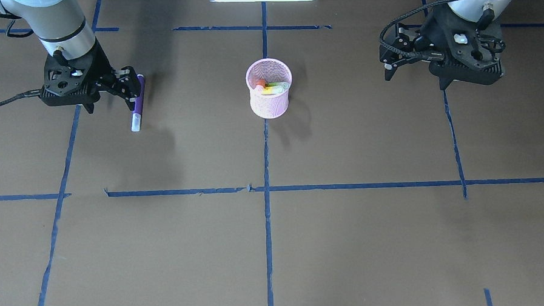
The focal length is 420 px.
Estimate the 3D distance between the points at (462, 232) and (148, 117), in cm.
67.8
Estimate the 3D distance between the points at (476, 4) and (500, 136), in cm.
50.7
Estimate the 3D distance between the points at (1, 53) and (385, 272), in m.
0.944
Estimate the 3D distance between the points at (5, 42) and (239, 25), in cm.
52.8
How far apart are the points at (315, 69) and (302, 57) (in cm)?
4.2
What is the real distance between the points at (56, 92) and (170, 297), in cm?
39.7
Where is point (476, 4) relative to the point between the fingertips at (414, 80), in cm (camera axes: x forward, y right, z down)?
-19.0, 1.7, -6.2
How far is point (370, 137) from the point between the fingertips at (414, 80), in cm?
23.7
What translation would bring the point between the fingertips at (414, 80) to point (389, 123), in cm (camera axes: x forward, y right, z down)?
23.4, 1.1, 5.9
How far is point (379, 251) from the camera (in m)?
0.792
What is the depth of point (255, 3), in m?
1.017
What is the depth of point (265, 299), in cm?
74.9
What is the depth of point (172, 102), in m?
0.906
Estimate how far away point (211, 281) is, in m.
0.759
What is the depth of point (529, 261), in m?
0.798
